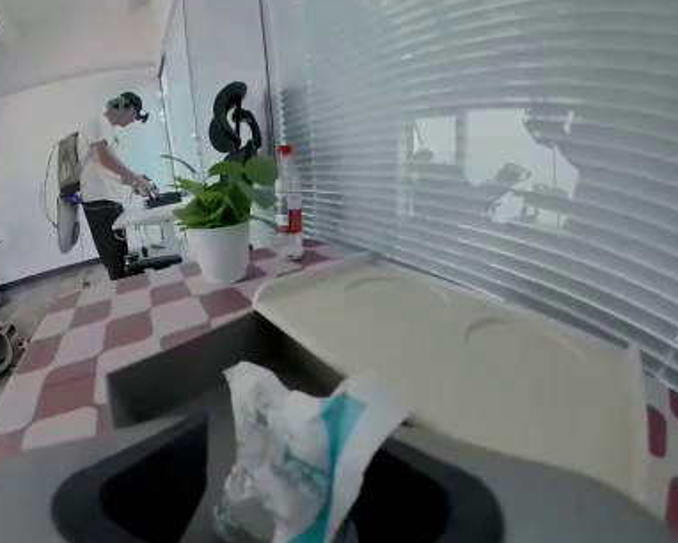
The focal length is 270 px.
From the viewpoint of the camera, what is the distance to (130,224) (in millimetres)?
1165

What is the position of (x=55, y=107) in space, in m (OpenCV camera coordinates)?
(-3.274, -2.163, 1.863)

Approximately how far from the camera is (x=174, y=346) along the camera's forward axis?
16.6 cm

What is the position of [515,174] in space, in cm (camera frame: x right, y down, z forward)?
(24.9, -13.4, 35.1)

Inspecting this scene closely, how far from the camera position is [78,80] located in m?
1.951

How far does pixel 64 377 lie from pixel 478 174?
1.976ft

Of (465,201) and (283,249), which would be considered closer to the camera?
(465,201)

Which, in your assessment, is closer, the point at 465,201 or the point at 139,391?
the point at 139,391

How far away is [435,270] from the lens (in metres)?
0.497

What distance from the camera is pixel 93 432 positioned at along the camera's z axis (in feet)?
0.447

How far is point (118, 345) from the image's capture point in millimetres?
243

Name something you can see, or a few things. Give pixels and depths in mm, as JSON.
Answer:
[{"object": "box", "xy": [467, 355], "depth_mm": 148}]

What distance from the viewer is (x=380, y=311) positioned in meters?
0.194

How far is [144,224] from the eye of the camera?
1250mm

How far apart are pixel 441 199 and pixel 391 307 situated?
12.83 inches

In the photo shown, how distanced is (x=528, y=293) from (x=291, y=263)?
407mm

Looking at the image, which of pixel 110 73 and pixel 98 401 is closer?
pixel 98 401

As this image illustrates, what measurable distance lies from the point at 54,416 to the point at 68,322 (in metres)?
0.216
